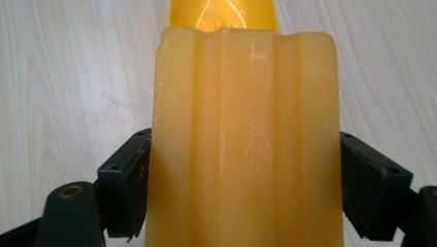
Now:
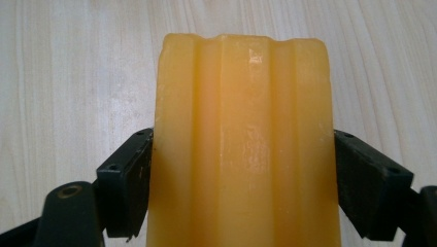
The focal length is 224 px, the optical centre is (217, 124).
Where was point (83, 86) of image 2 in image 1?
[91, 10]
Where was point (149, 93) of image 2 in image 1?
[147, 10]
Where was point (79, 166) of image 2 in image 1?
[97, 72]
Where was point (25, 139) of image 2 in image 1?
[47, 56]
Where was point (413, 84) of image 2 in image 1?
out of view
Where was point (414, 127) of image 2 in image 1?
[358, 17]
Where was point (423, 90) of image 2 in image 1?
out of view
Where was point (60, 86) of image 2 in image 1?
[70, 12]
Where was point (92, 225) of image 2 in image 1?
on the gripper
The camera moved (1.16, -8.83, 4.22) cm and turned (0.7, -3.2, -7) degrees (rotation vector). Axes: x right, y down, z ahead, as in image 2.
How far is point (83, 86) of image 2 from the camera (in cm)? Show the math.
In image 1: (91, 10)
Lens distortion: small
With the camera's turn undone = (91, 10) rotated by (-0.7, 3.2, 7) degrees = (122, 3)
Parallax in y = 3 - 86 = -83 px
Pixels from centre = 3 - 124 = -121 px
Depth = (focal length * move down - pixels from centre * move ahead) / parallax = (224 * (-8.83) - (-121) * 4.22) / (-83) = (-1977.92 - (-510.62)) / (-83) = -1467.3 / (-83) = 17.7 cm
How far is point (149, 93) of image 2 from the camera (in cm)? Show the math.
In image 1: (147, 10)
Lens distortion: small
With the camera's turn undone = (147, 10) rotated by (-0.7, 3.2, 7) degrees = (175, 8)
Parallax in y = 8 - 93 = -85 px
Pixels from centre = 8 - 124 = -116 px
Depth = (focal length * move down - pixels from centre * move ahead) / parallax = (224 * (-8.83) - (-116) * 4.22) / (-85) = (-1977.92 - (-489.52)) / (-85) = -1488.4 / (-85) = 17.5 cm
